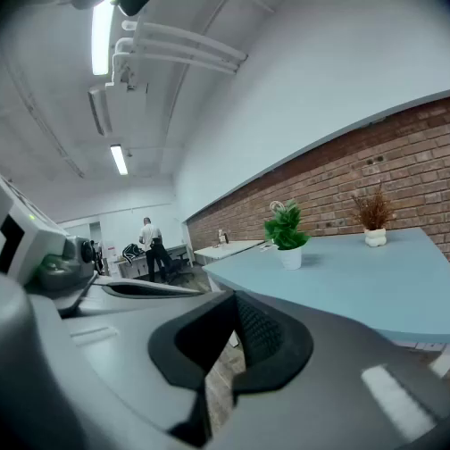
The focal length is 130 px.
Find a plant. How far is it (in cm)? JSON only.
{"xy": [281, 229], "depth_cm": 50.7}
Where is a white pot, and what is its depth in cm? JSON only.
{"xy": [291, 257], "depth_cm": 52.0}
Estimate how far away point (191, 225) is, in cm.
360.2
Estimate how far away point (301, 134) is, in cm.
77.9
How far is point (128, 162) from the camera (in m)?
2.64
